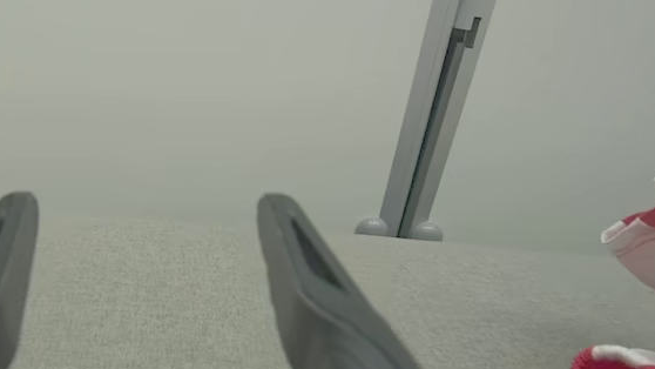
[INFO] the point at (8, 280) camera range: 74 millimetres
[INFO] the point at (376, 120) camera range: 761 millimetres
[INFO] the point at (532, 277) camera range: 472 millimetres
